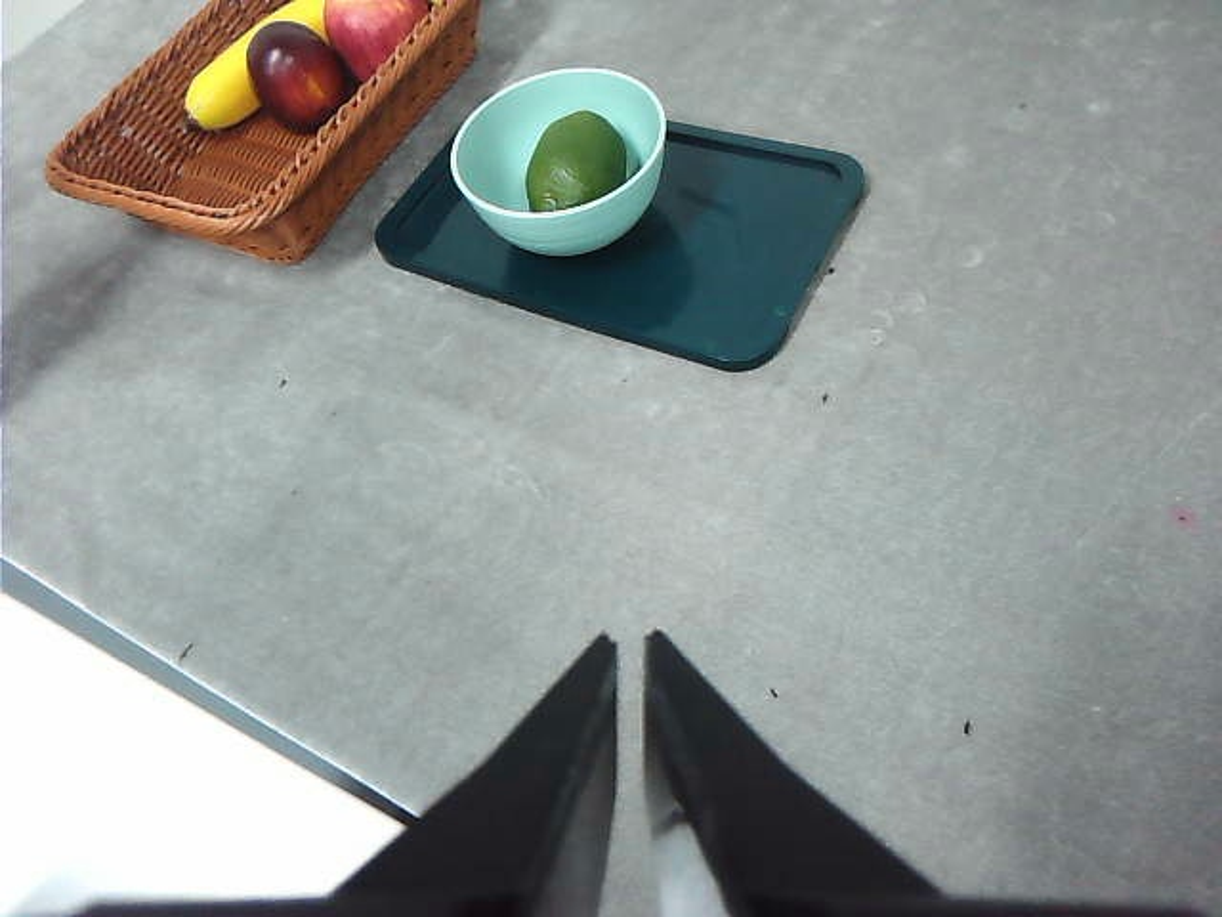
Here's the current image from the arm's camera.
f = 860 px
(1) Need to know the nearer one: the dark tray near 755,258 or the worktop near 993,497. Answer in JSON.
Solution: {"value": "worktop"}
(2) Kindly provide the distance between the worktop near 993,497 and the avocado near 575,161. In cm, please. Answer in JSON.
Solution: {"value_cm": 26.7}
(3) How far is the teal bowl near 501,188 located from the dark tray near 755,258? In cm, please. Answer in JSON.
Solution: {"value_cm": 14.9}
